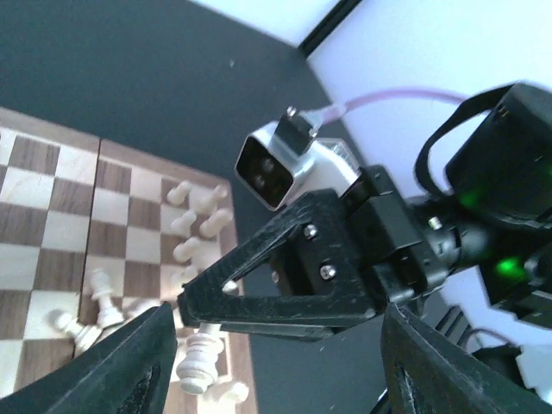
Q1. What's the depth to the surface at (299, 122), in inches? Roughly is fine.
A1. Close to 8 inches.

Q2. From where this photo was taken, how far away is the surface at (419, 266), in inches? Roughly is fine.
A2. About 6 inches.

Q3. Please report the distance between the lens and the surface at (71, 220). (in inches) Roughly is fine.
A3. 10 inches, roughly.

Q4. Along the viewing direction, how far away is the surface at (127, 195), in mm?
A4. I'd say 298 millimetres.

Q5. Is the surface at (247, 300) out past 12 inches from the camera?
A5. no

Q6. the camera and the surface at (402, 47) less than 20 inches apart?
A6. no

